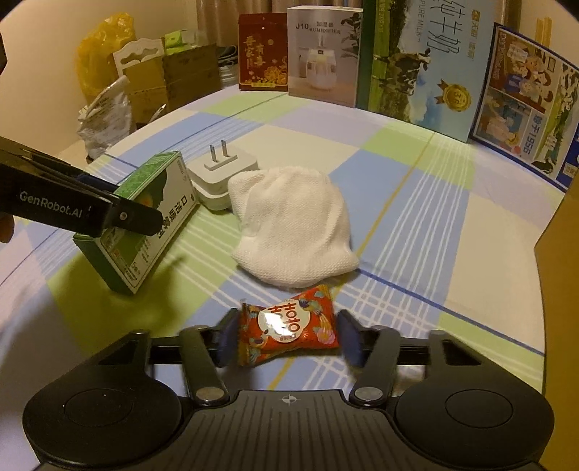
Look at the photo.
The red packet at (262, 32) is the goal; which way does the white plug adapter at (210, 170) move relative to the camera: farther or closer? farther
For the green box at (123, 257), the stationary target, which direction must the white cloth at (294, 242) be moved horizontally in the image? left
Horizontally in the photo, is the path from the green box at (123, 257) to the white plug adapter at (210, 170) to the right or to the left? right
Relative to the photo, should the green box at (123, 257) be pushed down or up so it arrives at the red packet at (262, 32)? up
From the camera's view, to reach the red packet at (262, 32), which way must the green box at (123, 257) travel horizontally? right
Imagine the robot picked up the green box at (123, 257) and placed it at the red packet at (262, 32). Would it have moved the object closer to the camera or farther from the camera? farther
